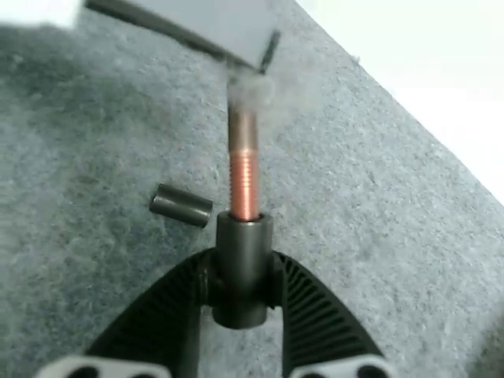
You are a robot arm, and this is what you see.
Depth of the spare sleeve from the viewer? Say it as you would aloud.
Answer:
Twenty centimetres
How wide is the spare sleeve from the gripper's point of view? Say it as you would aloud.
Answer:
Two centimetres
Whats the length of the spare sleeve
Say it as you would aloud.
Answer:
Three centimetres
